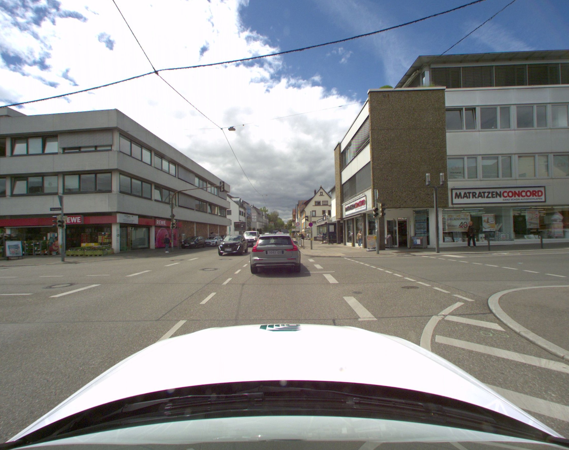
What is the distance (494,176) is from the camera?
1754cm

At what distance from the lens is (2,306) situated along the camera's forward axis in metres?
5.28

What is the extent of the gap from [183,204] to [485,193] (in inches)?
1244

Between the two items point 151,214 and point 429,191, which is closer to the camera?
point 429,191

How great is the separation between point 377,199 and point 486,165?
26.0ft

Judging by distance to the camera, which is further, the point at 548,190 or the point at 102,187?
the point at 102,187

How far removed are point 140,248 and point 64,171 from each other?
9.09 m

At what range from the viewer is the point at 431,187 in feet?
55.7

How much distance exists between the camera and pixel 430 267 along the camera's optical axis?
371 inches

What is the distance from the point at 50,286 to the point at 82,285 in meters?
1.03

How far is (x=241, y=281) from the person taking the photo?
7.61 meters

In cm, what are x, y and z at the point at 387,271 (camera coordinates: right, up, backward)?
(350, -159, -858)

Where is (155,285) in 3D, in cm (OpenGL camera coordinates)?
(-380, -176, -708)

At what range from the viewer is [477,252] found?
14.2m

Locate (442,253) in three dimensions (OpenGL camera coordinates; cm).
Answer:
(886, -159, -1426)

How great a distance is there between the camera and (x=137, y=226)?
23956 mm

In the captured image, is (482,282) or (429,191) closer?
(482,282)

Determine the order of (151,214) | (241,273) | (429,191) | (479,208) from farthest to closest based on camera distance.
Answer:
1. (151,214)
2. (479,208)
3. (429,191)
4. (241,273)

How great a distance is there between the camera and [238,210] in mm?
79548

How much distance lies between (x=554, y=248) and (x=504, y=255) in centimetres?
481

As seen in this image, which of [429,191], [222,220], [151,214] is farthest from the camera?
[222,220]

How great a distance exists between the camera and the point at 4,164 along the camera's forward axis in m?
21.5

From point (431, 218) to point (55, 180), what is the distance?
31.4 m
